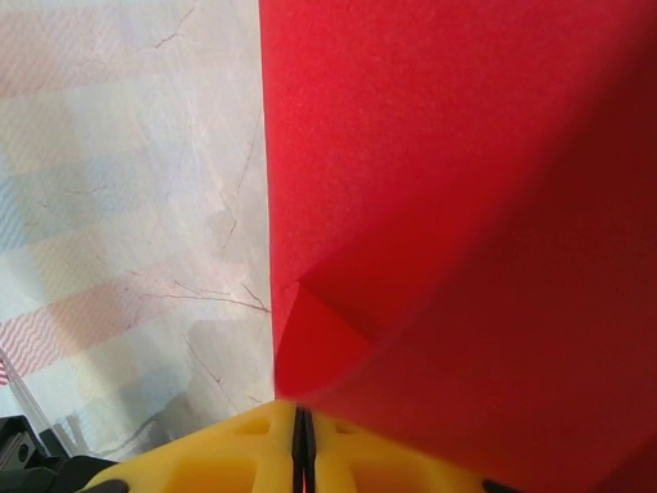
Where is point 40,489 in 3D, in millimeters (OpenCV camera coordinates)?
(-88, 74, 148)

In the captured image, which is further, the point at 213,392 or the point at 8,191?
the point at 8,191

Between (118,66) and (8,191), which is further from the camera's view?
(8,191)

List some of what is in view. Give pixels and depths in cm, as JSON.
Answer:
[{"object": "paper", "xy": [470, 118], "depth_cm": 5.1}]

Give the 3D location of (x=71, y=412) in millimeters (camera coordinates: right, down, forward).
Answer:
(-171, 111, 326)

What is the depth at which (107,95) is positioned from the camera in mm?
118

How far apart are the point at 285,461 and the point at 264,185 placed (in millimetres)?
43

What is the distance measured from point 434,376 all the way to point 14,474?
0.16 m

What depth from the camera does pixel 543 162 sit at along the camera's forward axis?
0.155 ft

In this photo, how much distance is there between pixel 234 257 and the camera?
100 millimetres

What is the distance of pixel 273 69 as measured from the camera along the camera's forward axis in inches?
2.76

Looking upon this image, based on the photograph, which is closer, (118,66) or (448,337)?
(448,337)

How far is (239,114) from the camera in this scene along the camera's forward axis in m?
0.08

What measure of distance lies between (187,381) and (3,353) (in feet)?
1.82

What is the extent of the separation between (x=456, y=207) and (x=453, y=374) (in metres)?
0.02

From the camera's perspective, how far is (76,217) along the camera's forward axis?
0.556 feet

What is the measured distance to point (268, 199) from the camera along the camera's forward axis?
0.08m

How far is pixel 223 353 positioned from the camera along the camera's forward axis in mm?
119
